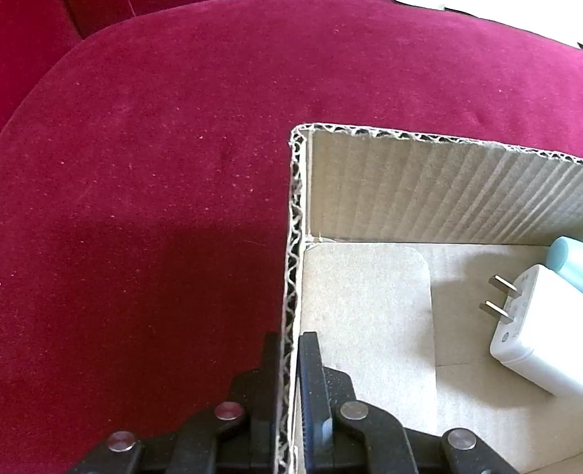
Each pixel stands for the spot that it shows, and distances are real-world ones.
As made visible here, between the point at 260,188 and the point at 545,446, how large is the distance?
0.744ft

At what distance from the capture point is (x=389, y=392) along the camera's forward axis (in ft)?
0.452

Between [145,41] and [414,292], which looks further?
[145,41]

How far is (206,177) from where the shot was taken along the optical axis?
8.65 inches

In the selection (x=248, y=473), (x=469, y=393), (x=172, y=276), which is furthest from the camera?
(x=172, y=276)

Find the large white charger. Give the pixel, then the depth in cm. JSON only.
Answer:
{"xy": [549, 332], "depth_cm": 12.0}

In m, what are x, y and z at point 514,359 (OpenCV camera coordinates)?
(0.100, 0.054, 0.124)

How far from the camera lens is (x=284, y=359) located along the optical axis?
0.288 ft

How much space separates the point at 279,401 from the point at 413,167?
10.2 centimetres

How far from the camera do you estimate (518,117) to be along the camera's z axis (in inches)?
9.07

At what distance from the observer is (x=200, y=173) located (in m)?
0.222

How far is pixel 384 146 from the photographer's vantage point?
0.125 meters

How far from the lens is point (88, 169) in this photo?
23.8 centimetres

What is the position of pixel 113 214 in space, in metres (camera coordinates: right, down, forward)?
(-0.122, -0.016, 0.214)

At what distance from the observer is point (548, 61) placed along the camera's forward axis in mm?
273

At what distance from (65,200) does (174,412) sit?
0.182 m

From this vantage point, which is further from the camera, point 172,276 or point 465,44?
point 465,44

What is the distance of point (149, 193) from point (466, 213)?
19.4 centimetres
